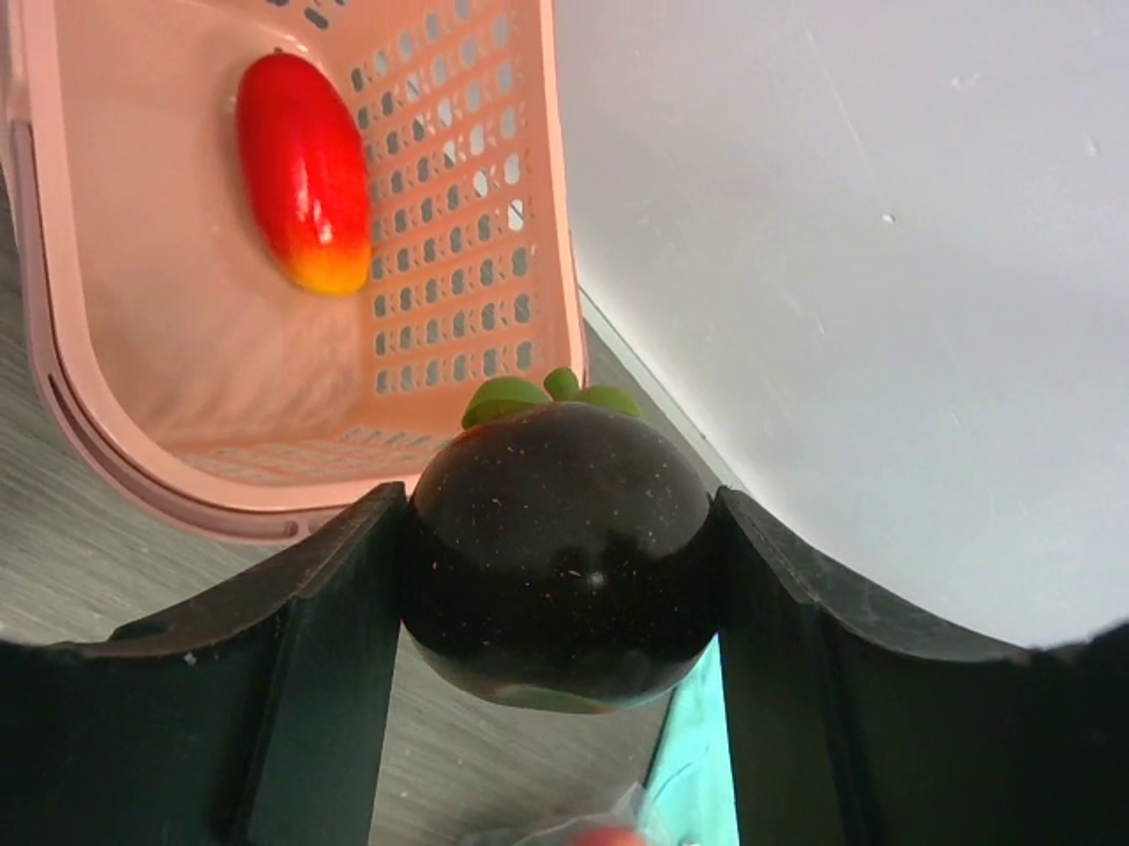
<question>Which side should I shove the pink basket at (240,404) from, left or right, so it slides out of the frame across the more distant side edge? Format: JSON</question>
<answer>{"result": "left"}</answer>
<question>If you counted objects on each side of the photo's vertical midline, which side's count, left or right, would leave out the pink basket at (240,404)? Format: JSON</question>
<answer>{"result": "right"}</answer>
